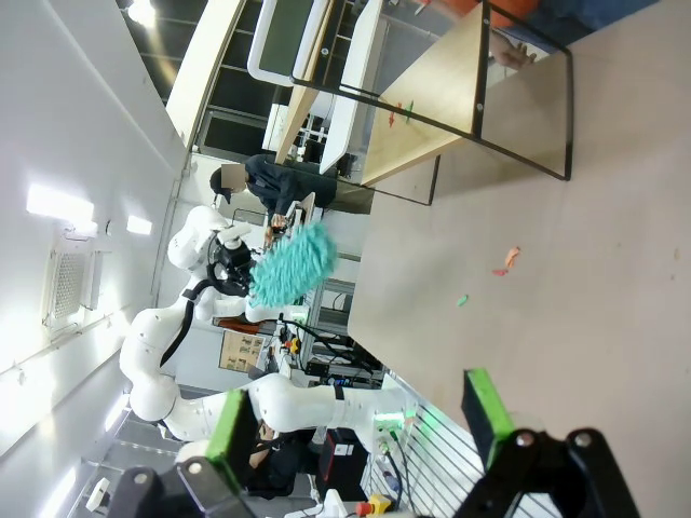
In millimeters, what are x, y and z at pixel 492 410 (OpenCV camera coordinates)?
(43, 43, 105)

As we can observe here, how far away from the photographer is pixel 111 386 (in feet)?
12.376

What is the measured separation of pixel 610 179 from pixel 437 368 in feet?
1.410

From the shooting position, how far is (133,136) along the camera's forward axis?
320.6 cm

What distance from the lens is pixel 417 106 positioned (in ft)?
1.824

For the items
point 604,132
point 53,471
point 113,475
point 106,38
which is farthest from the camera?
point 113,475

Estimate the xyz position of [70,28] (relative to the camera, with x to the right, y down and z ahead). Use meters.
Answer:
(-1.617, -1.400, 1.551)

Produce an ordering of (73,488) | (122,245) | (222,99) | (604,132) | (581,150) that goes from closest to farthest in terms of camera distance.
(604,132)
(581,150)
(73,488)
(122,245)
(222,99)

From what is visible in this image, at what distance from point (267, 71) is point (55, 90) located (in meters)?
2.251

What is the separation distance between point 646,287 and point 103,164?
11.337 feet

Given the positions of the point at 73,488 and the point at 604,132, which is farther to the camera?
the point at 73,488

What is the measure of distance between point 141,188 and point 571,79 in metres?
4.327

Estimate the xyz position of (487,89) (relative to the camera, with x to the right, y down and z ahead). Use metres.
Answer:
(0.271, -0.342, 0.661)

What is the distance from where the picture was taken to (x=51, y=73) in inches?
62.38

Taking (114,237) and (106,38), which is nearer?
(106,38)

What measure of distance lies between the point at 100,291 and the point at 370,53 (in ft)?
10.322

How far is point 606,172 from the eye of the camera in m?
0.374

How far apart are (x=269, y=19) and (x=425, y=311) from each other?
0.580 m

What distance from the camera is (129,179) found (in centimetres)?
339.6

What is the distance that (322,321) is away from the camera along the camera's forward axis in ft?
8.252

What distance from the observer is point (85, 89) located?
2056mm

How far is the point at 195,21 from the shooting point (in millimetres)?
4054
